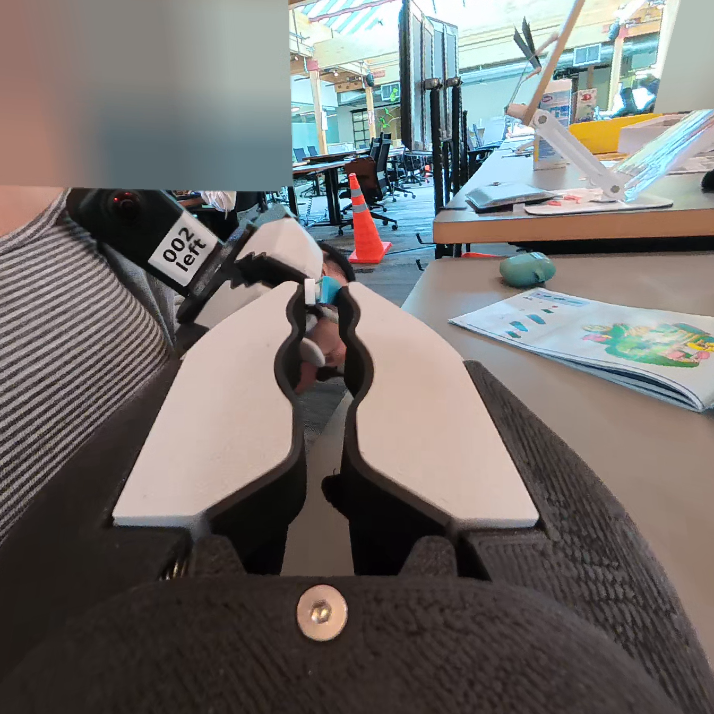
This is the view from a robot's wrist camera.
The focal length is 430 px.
more distant of the open instruction booklet near (x=616, y=341) / the orange cone near (x=368, y=225) = orange cone
larger camera distance the spot at (x=354, y=370) or the grey table near (x=643, y=496) = grey table near (x=643, y=496)
3D distance between the grey table near (x=643, y=496) and the orange cone near (x=368, y=225) (centimetres) = 328.2
the spot at (x=498, y=251) z distance from camera (centimetres) = 73.1
range to the spot at (x=303, y=404) (centimetres) = 37.2
sensor-to-spot at (x=541, y=274) distance (centimetres) = 45.9
the spot at (x=232, y=338) z distance from camera (centimetres) = 9.9
